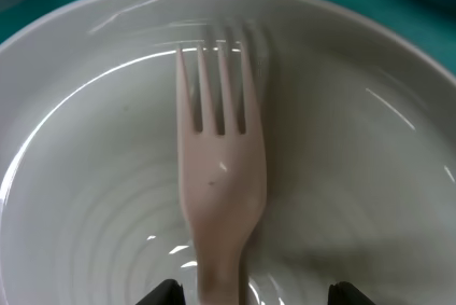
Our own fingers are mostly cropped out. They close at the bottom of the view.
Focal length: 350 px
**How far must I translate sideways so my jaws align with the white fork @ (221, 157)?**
To line the gripper up with the white fork, it needs to move 1.0 cm left.

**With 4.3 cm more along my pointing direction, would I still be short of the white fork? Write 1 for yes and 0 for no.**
0

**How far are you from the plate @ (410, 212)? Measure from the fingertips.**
The distance from the fingertips to the plate @ (410, 212) is 5.0 cm.

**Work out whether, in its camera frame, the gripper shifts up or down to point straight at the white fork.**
To line up on the white fork, the camera view shows the gripper should go up.

